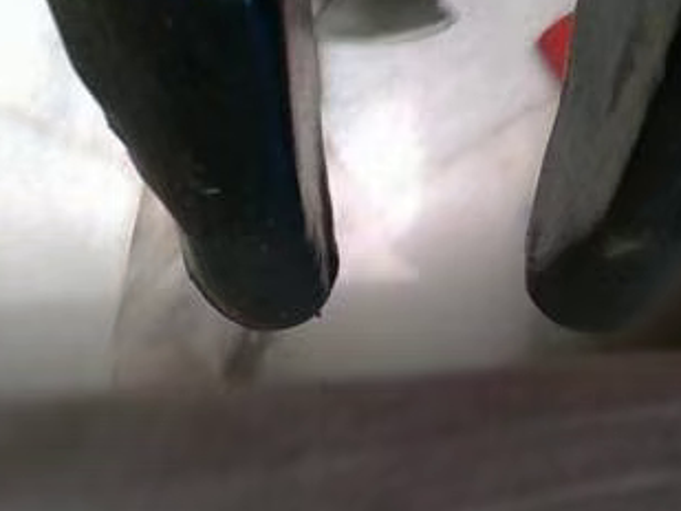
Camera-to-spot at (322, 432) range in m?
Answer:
0.293 m
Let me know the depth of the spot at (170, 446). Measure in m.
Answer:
0.288 m
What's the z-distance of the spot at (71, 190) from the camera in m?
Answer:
0.611 m
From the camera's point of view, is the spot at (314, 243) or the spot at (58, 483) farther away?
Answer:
the spot at (58, 483)
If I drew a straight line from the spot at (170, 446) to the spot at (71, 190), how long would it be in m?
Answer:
0.361 m
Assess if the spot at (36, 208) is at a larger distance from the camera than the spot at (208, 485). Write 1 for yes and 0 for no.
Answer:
1
